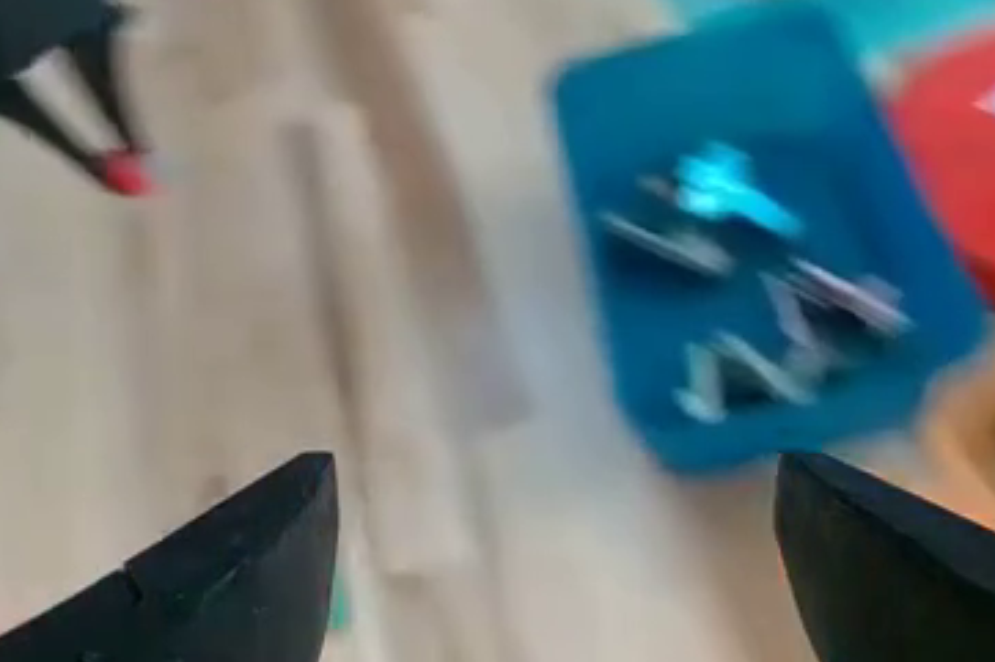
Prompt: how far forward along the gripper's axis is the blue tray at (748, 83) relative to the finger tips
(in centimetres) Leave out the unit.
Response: 33.7

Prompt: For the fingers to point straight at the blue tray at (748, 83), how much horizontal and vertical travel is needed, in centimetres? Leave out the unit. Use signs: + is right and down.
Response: +11.1, -1.9

